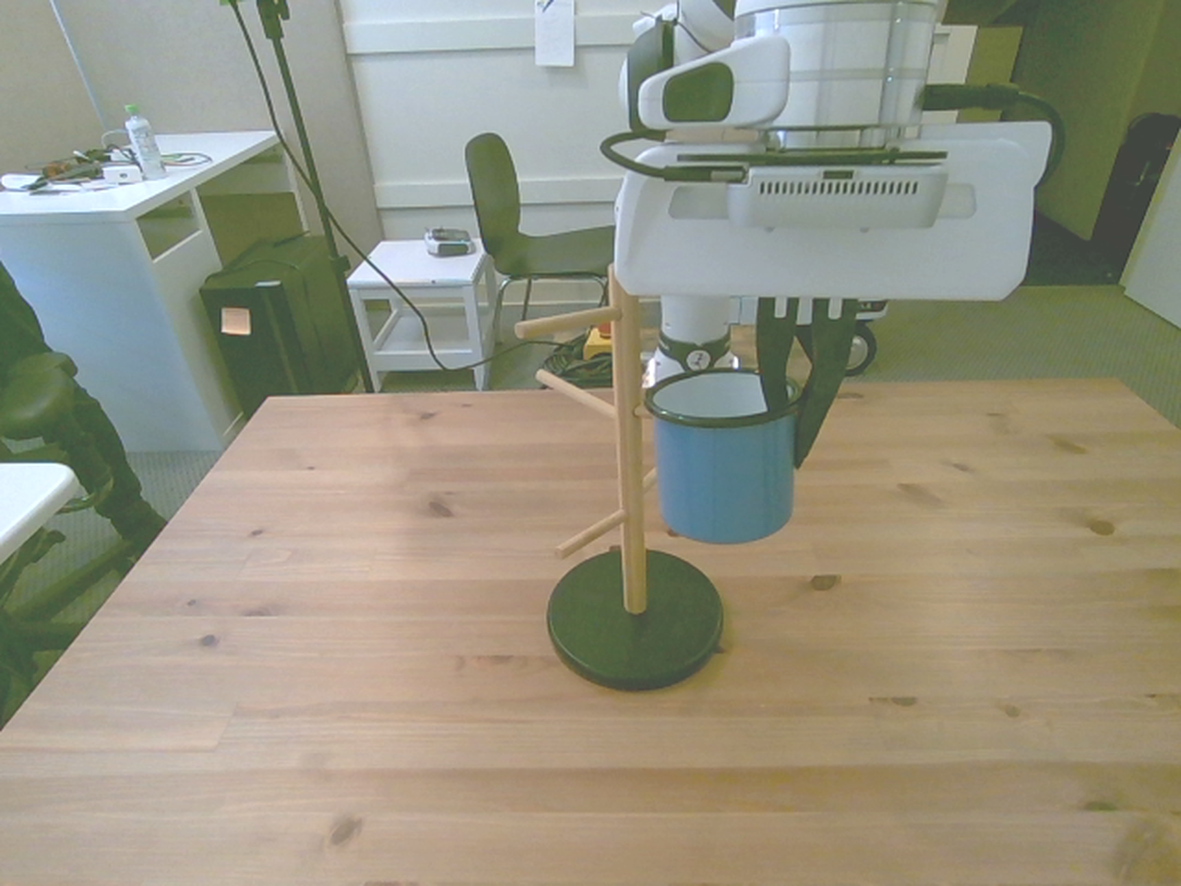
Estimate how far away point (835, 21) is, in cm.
28.8
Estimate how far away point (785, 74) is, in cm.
30.3
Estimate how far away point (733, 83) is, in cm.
31.2
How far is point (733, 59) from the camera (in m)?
0.31
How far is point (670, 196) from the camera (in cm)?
35.5
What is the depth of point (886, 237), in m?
0.34
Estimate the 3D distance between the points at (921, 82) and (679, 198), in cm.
11.4
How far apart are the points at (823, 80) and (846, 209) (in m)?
0.07
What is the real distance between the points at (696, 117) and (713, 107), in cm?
0.8
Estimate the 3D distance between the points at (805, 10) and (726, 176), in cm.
7.3
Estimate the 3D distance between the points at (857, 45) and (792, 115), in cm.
3.4
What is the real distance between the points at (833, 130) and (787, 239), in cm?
5.7
